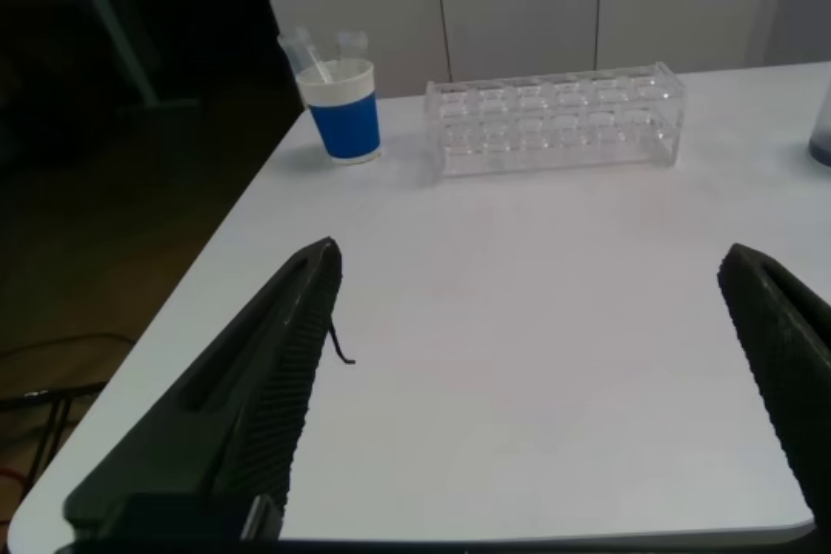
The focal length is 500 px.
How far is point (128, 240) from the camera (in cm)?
196.9
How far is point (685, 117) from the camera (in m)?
0.561
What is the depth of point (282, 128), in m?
2.662
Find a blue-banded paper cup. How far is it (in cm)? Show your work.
Pixel: (340, 100)
Edges: (334, 60), (343, 164)
Apparent size = sqrt((343 - 334)**2 + (164 - 60)**2) = 104 px
Real size ~ 11.1 cm
Depth = focal length * real size / apparent size = 500 * 11.1 / 104 = 53.4 cm
